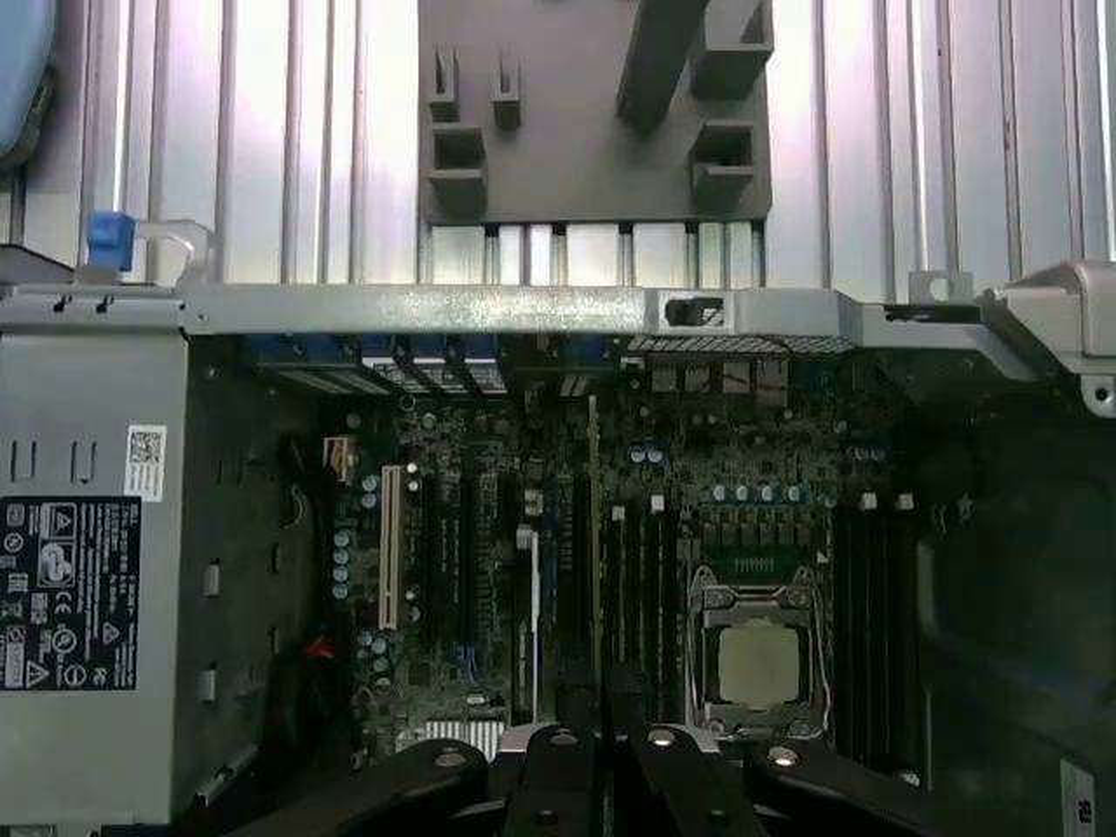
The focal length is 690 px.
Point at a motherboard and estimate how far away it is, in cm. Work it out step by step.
Location: (555, 530)
Edges: (332, 570), (832, 545)
Size in the image = √((832 - 332)² + (570 - 545)²) = 501 px
Physical size ≈ 27.3 cm
Depth = focal length × physical size / size in the image = 690 × 27.3 / 501 = 37.6 cm
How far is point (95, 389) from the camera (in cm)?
23.2
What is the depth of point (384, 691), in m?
0.370
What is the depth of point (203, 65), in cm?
40.9
